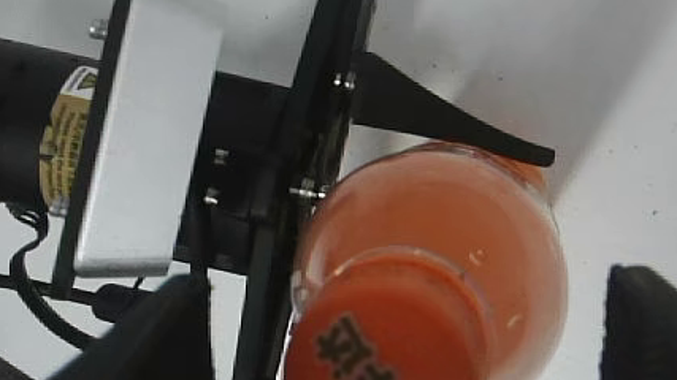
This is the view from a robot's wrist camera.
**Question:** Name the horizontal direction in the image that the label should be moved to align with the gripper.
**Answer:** right

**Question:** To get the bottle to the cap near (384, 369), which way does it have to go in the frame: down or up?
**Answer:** down

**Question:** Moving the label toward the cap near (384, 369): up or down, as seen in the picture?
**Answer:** down

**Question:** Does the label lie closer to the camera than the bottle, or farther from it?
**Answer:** farther

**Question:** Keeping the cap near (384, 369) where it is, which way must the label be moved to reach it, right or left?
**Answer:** right

